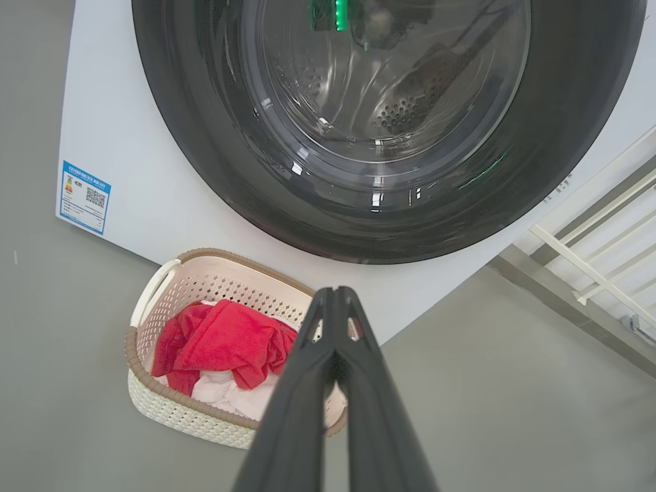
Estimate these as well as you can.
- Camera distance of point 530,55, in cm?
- 33.7 cm
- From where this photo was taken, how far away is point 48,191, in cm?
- 54.7 cm
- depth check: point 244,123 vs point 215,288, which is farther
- point 215,288
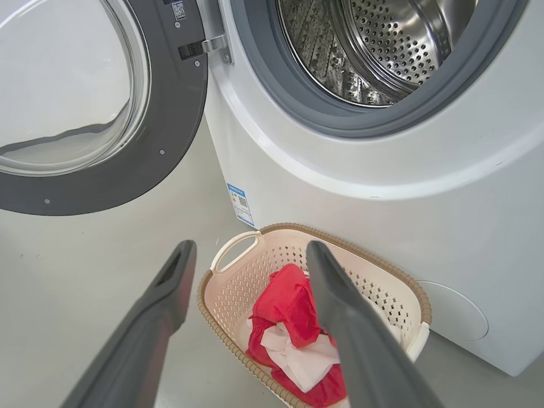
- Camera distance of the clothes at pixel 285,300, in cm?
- 40.0 cm
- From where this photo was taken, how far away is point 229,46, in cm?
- 44.9 cm
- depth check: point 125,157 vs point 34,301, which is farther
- point 34,301
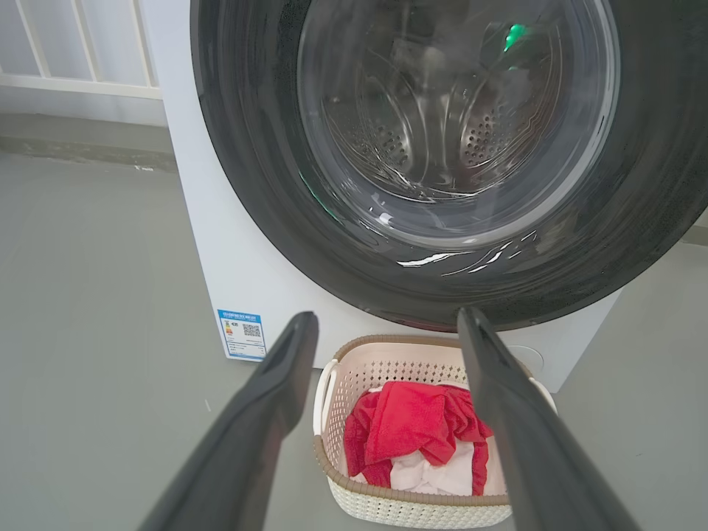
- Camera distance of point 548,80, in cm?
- 36.4 cm
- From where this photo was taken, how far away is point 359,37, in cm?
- 37.3 cm
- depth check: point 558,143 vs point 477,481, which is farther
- point 477,481
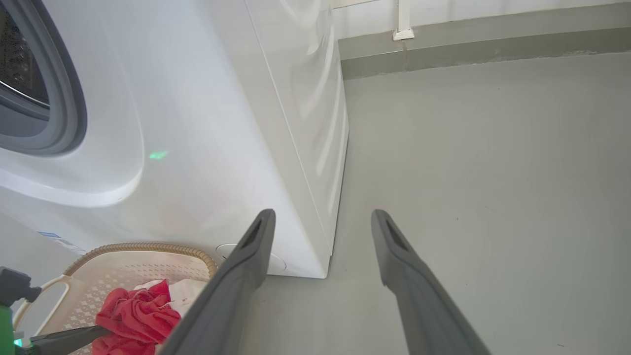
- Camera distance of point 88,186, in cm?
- 32.6 cm
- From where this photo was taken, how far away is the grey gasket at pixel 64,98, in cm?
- 21.4 cm
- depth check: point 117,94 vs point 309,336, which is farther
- point 309,336
